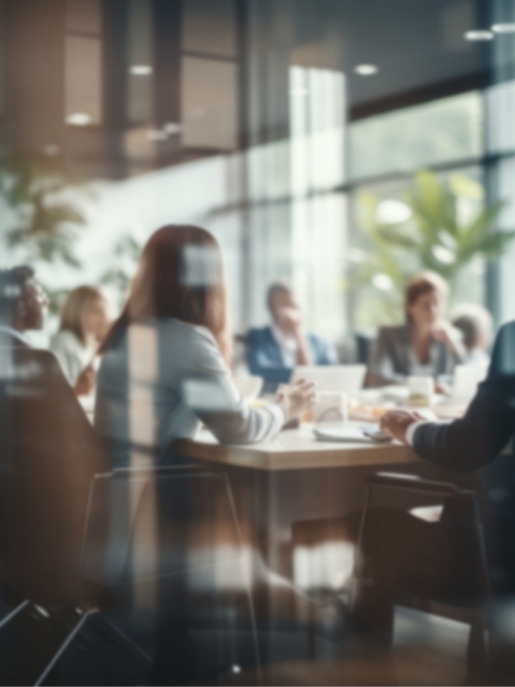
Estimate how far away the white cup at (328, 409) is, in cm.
237.1
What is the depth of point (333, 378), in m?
2.57
